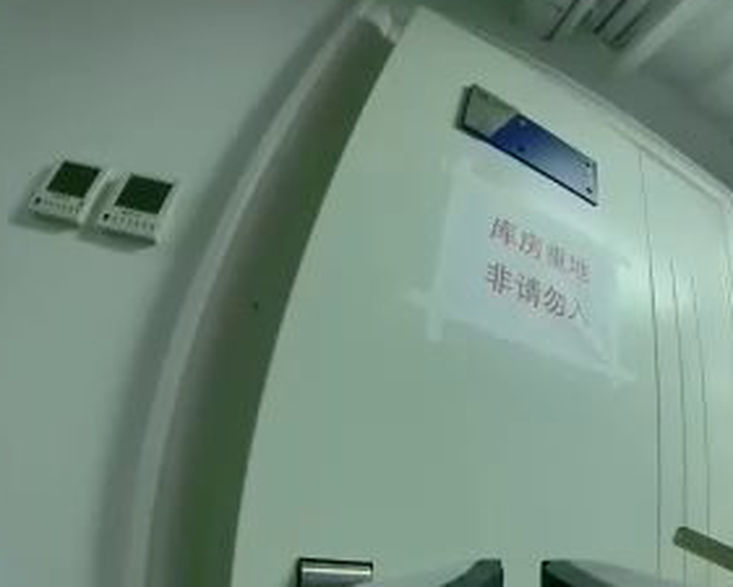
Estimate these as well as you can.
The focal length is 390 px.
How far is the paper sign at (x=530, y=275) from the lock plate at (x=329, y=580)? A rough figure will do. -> Approximately 427mm
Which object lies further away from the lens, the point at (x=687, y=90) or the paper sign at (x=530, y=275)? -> The point at (x=687, y=90)
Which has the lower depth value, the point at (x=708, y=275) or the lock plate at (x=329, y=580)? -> The lock plate at (x=329, y=580)
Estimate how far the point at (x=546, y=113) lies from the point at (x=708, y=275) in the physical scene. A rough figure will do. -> Approximately 493mm
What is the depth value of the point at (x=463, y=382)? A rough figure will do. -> Approximately 412mm
